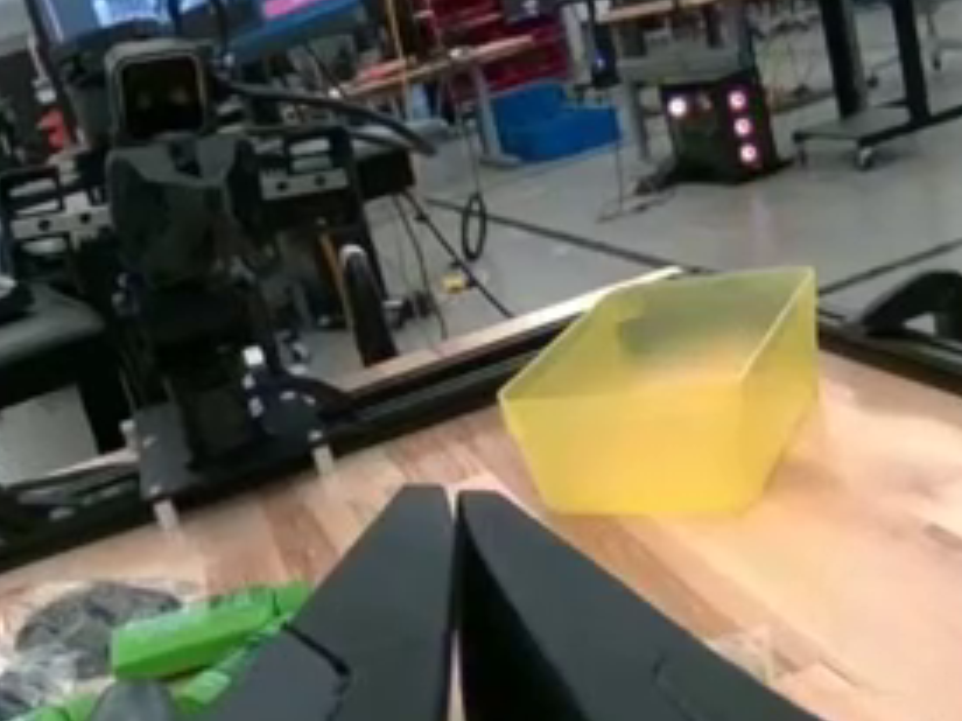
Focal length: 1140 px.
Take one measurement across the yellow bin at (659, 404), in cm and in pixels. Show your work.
True span ≈ 17.0 cm
Edge pixels: (501, 400), (816, 389)
Span in the image = sqrt((816 - 501)^2 + (400 - 389)^2) = 315 px
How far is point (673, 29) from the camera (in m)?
5.57
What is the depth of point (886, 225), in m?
3.94
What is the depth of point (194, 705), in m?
0.47
